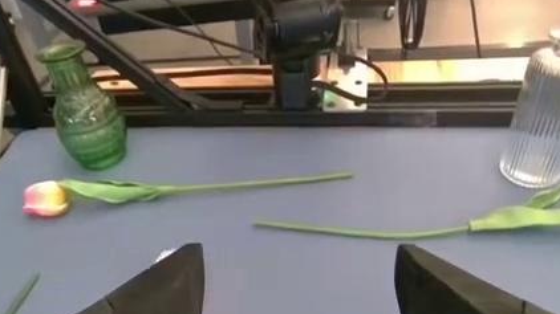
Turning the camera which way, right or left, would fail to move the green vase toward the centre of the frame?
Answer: Right
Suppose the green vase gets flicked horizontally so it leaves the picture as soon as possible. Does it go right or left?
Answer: Left
